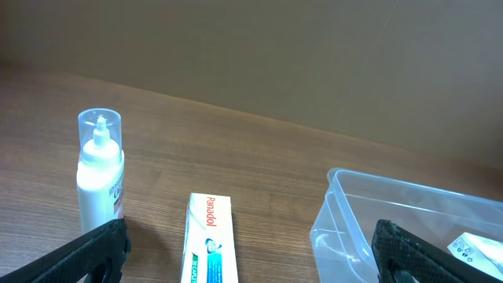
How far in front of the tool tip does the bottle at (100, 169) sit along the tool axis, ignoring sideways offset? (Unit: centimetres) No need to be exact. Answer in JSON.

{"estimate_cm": 10}

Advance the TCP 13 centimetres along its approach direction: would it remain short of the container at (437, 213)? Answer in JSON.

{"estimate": true}

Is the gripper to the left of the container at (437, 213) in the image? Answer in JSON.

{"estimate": true}

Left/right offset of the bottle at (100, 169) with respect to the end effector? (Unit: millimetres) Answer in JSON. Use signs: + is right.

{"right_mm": -118}

